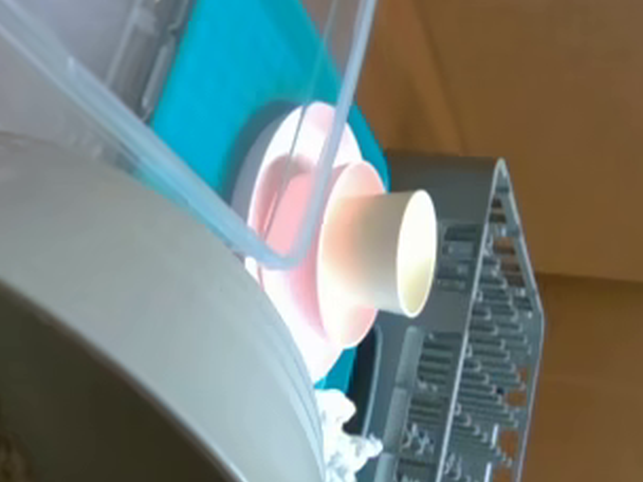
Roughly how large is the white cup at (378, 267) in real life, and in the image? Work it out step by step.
Actual span ~ 6.6 cm
Opposite edges: (378, 195), (378, 307)
Span in the image = 307 - 195 = 112 px
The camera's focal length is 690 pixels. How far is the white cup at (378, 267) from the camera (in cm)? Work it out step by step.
Distance = focal length * actual span / span in the image = 690 * 6.6 / 112 = 40.7 cm
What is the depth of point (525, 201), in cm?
96.3
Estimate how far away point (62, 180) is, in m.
0.086
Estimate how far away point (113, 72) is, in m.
0.296
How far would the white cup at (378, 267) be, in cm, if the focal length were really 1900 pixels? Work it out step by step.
Distance = focal length * actual span / span in the image = 1900 * 6.6 / 112 = 112.0 cm
